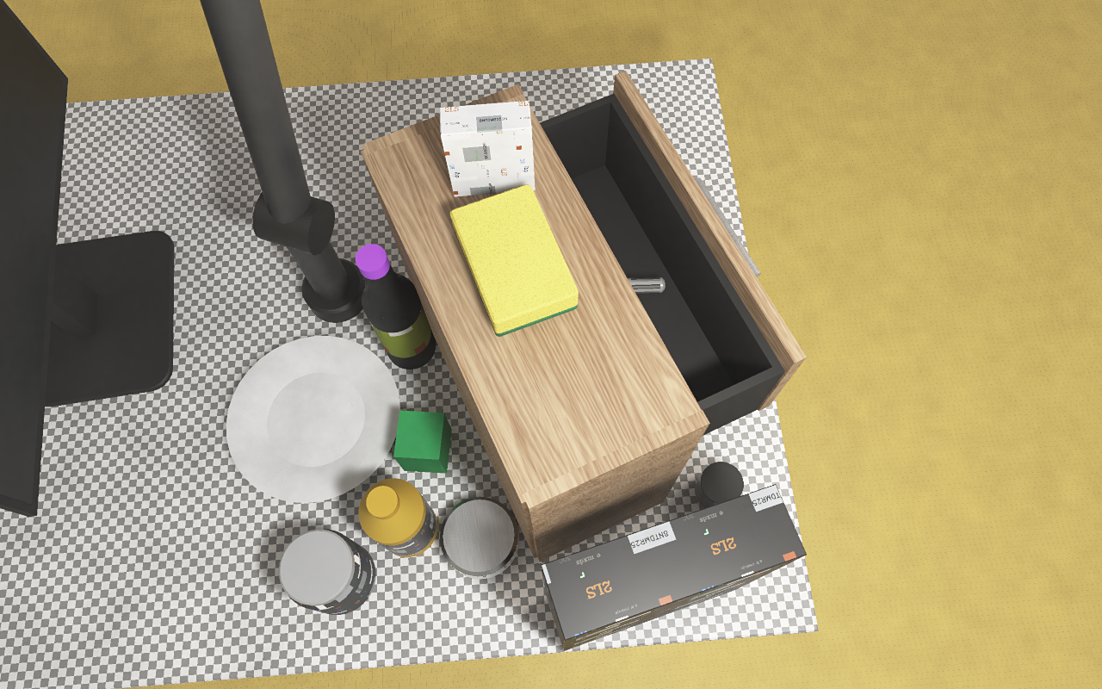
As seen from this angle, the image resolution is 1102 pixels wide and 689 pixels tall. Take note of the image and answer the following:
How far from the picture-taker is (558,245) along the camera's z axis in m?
0.704

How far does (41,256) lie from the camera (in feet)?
2.943

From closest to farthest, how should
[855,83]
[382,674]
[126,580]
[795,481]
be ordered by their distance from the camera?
1. [126,580]
2. [382,674]
3. [795,481]
4. [855,83]

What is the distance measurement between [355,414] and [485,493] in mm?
183

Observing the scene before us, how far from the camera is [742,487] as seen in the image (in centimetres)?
89.6

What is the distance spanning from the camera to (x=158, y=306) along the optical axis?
1.022 m

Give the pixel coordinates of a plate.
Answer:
(312, 418)

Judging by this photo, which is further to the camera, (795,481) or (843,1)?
(843,1)

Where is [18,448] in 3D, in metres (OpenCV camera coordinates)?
(-0.519, 0.101, 0.803)

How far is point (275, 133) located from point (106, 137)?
0.539 metres

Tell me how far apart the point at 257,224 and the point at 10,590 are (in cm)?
49.6

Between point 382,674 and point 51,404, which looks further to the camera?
point 382,674

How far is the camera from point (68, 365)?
99.4 cm

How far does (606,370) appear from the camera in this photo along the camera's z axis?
26.03 inches

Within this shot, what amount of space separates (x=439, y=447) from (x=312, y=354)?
8.61 inches

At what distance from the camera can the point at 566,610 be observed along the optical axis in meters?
0.620

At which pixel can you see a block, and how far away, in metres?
(423,442), 0.896 metres

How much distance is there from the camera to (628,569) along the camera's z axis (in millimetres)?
631

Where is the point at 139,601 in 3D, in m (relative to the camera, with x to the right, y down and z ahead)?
(-0.449, 0.281, 0.900)
